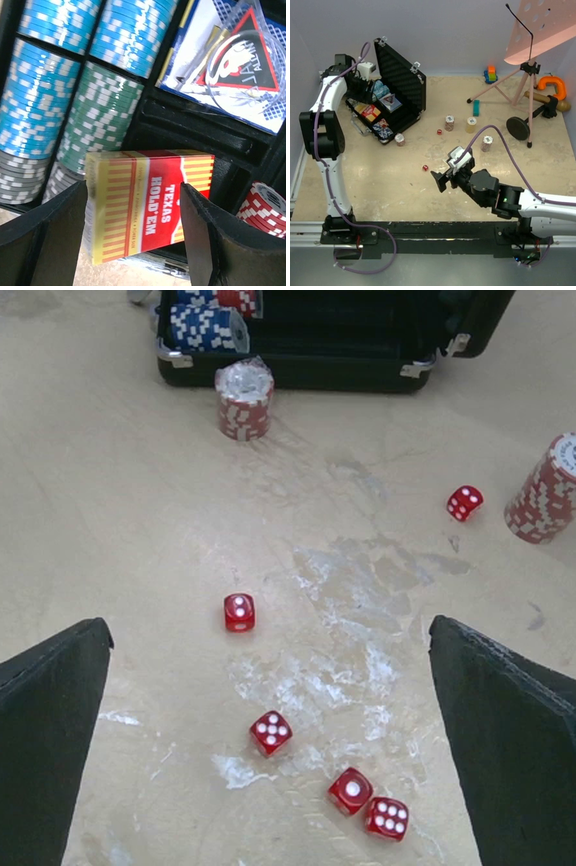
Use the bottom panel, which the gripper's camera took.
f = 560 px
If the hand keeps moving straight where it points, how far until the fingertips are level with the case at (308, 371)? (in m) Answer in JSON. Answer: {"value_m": 0.310}
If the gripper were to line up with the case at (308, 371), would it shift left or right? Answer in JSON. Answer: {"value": "right"}
